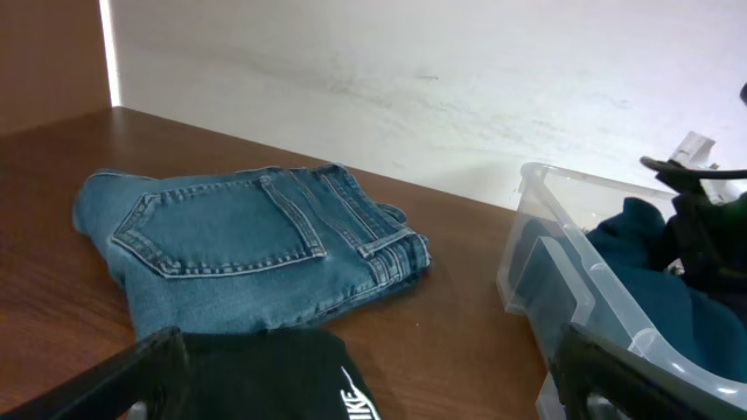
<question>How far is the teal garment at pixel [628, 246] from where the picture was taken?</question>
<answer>32.5 centimeters</answer>
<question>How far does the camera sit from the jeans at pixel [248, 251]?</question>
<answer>31.0 centimeters</answer>
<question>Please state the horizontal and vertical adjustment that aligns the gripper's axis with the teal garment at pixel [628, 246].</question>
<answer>right: 22.0 centimeters; down: 9.9 centimeters</answer>
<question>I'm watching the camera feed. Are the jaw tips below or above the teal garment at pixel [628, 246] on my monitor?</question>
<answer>below</answer>
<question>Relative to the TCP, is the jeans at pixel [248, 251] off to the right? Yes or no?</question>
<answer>no</answer>
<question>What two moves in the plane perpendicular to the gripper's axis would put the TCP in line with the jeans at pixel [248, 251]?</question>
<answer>left: 10.4 centimeters; down: 9.4 centimeters</answer>
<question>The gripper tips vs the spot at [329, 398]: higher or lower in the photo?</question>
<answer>higher</answer>
